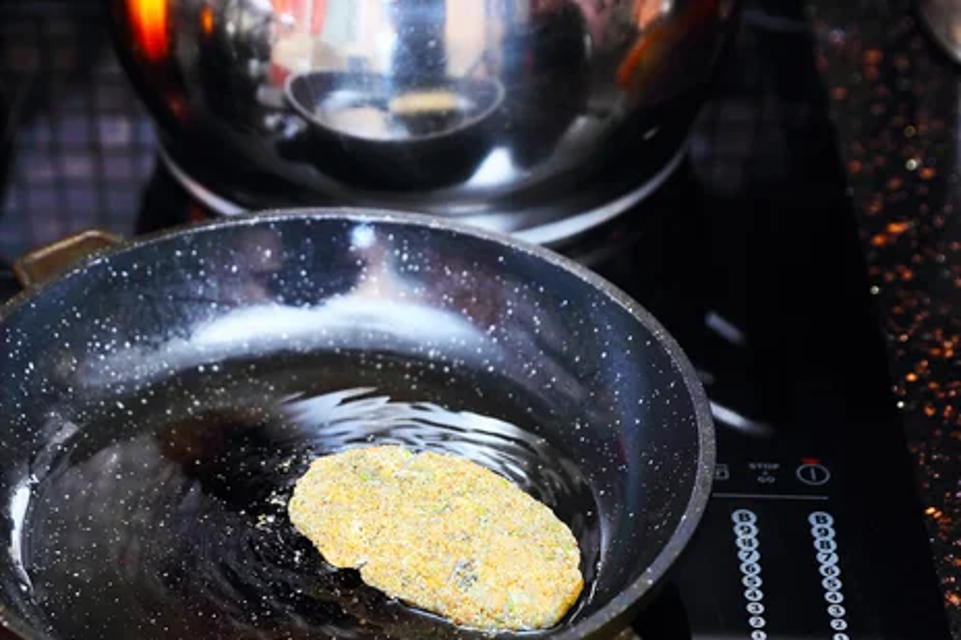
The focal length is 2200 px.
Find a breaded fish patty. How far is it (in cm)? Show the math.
Position in the image: (440, 535)
Endpoints: (297, 483), (580, 589)
Size in pixels = sqrt((580 - 297)^2 + (589 - 483)^2) = 302 px
Real size ≈ 11.4 cm
Distance from the camera = focal length * real size / size in pixels = 2200 * 11.4 / 302 = 83.0 cm
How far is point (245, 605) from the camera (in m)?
0.82
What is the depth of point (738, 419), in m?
0.89
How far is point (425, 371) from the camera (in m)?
0.93
